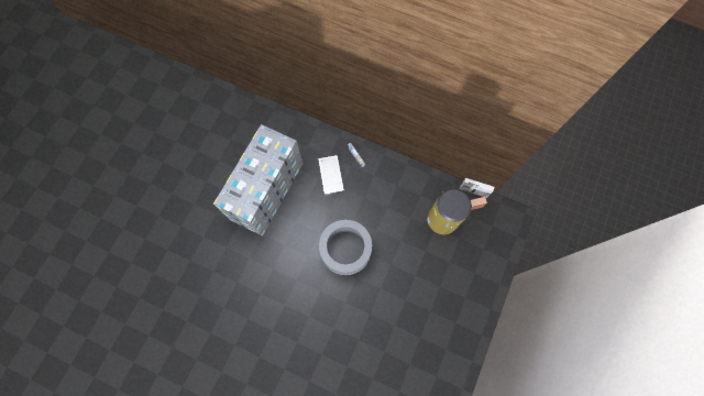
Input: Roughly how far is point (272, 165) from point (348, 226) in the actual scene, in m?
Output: 0.194
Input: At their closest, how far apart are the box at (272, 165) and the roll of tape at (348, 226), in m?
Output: 0.118
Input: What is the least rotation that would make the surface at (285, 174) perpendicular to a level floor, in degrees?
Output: 0
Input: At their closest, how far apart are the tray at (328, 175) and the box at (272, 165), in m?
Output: 0.036
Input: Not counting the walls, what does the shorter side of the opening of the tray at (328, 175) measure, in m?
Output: 0.034
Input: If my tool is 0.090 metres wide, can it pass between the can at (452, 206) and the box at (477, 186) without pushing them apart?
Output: no
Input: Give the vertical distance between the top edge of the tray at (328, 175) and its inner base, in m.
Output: 0.010
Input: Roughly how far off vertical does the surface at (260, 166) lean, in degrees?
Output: 90
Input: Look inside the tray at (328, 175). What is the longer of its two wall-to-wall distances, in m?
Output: 0.074
